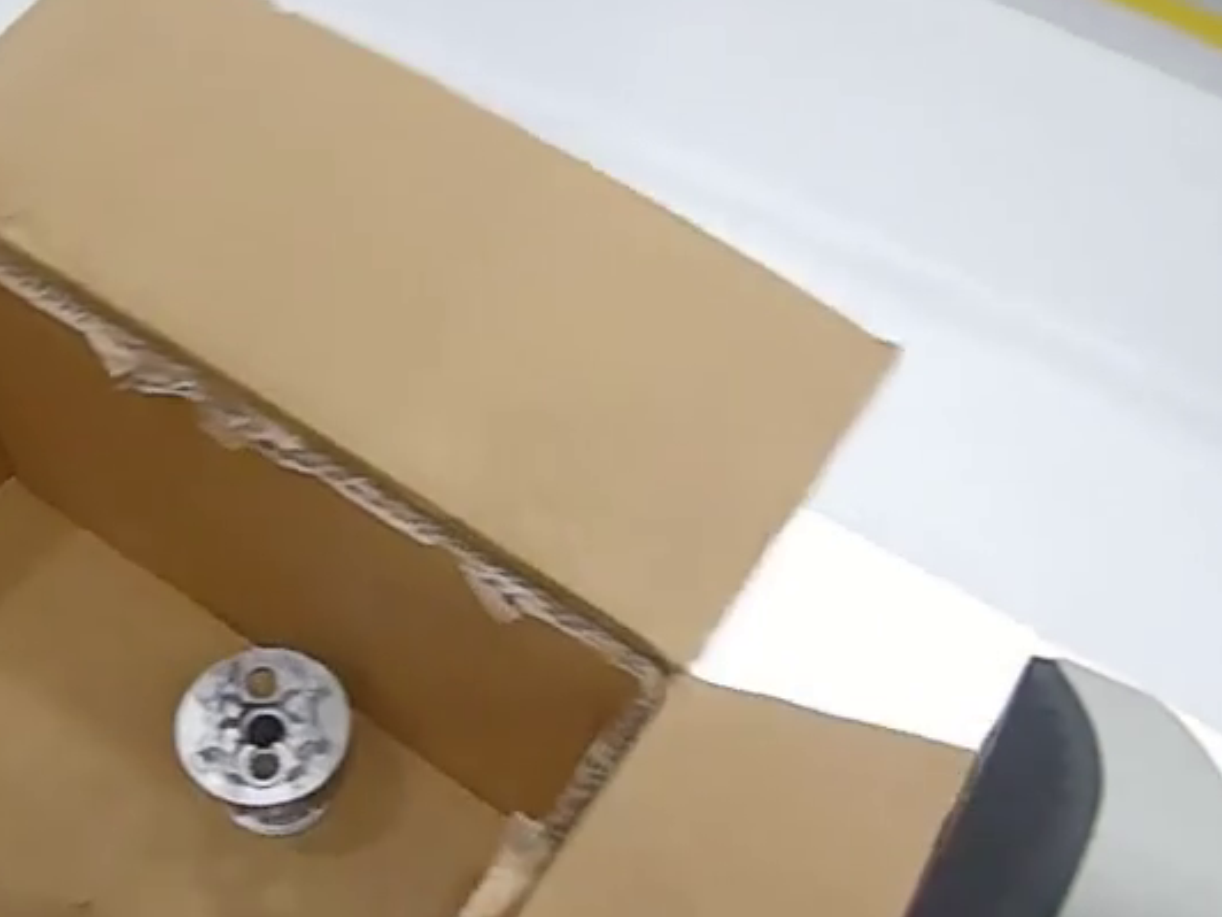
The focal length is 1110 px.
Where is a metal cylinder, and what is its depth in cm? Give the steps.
Location: (258, 731)
Opposite edges: (204, 672), (331, 792)
Size in pixels = sqrt((331 - 204)^2 + (792 - 672)^2) = 175 px
True size ≈ 6.0 cm
Depth = focal length * true size / size in pixels = 1110 * 6.0 / 175 = 38.1 cm
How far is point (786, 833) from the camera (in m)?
0.248
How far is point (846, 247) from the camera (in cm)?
155.6
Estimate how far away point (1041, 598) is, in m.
1.319
